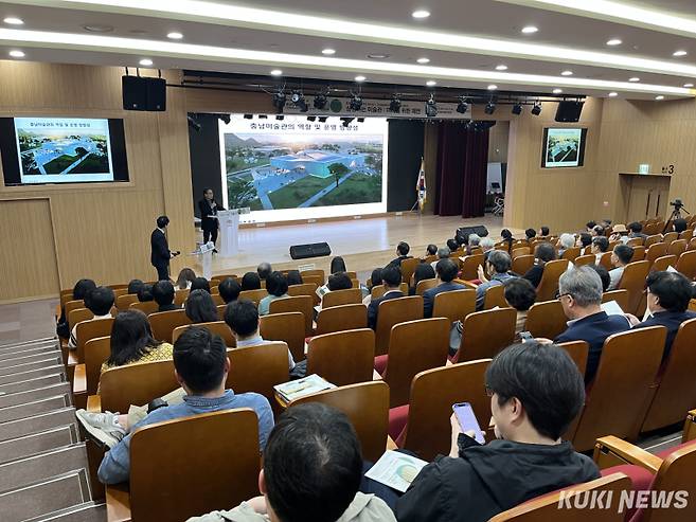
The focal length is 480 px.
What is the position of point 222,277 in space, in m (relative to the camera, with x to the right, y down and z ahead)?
(-1.84, 0.25, 7.07)

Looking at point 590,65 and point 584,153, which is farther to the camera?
point 584,153

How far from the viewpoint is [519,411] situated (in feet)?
4.43

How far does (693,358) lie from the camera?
2.74 meters

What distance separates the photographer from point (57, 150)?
826 cm

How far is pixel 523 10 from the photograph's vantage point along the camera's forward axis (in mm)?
4662

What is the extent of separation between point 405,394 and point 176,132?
760cm

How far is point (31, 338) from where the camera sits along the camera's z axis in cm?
656

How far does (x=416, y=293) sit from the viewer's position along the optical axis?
5112 millimetres

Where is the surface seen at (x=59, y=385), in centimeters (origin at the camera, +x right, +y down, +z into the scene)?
(-264, 115, 442)

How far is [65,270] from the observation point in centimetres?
865

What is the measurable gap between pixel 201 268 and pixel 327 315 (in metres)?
6.53

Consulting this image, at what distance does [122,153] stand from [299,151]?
658 cm

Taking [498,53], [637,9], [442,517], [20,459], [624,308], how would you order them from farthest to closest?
1. [498,53]
2. [637,9]
3. [624,308]
4. [20,459]
5. [442,517]

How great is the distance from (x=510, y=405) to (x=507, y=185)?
42.7ft

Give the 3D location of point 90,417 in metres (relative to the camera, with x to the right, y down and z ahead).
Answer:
(-1.08, 0.66, 2.01)

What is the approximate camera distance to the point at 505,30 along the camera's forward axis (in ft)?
18.2

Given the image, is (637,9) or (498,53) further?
(498,53)

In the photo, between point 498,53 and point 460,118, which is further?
point 460,118

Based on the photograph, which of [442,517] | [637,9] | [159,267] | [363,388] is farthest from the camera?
[159,267]

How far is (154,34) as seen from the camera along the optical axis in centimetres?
539

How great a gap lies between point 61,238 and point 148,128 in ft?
8.21

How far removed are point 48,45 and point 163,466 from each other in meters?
6.19
